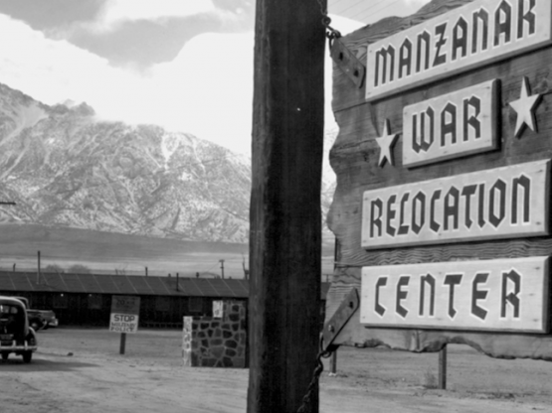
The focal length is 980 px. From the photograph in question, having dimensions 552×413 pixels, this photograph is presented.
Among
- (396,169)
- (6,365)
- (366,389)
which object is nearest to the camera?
(396,169)

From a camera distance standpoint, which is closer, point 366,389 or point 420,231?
point 420,231

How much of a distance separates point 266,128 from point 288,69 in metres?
0.29

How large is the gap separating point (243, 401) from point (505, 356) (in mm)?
13049

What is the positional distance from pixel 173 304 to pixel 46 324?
15113 millimetres

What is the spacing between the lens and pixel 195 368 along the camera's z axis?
2452 centimetres

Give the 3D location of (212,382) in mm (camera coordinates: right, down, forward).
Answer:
(-1300, 3605, 20119)

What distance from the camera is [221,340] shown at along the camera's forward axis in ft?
84.6

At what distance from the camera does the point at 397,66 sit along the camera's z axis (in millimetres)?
4063

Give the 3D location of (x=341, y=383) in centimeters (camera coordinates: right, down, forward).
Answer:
(140, 379, 2105)

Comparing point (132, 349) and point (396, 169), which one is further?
point (132, 349)

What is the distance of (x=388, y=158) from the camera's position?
13.4ft

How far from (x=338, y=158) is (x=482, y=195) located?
1.01 metres

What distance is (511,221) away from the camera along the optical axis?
133 inches

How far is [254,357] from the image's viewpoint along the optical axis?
4343mm

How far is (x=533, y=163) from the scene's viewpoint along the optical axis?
3292mm

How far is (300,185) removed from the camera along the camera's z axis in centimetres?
436

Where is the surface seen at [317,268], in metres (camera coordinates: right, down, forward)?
(0.19, 0.28, 4.41)

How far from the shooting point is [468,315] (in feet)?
11.6

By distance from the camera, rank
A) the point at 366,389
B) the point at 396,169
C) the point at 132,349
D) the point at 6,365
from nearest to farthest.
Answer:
the point at 396,169 → the point at 366,389 → the point at 6,365 → the point at 132,349

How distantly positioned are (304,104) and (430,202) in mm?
866

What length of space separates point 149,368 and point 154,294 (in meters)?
45.1

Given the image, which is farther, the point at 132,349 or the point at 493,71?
the point at 132,349
